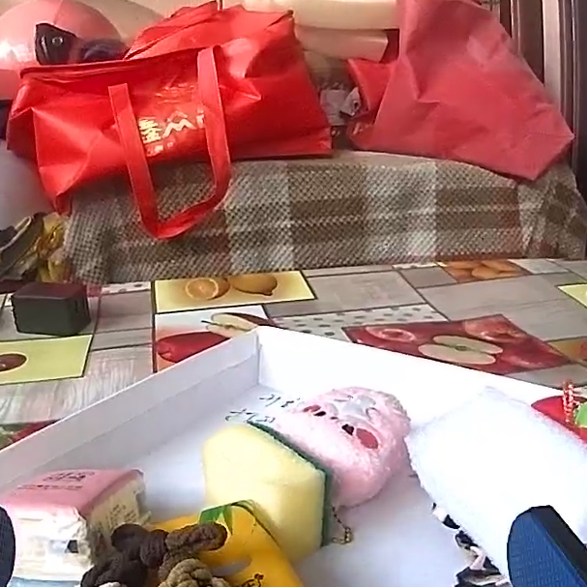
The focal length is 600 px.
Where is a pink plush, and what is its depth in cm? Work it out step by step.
Pixel: (351, 429)
Edge pixels: (318, 395), (388, 479)
Span in the image = √((388 - 318)² + (479 - 395)²) = 109 px
Actual span ≈ 5.2 cm
Depth = focal length × actual span / span in the image = 600 × 5.2 / 109 = 28.6 cm
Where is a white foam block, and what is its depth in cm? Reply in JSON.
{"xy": [490, 459], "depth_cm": 21.0}
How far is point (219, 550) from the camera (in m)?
0.202
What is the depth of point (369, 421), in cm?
27.2
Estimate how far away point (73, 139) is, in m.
0.673
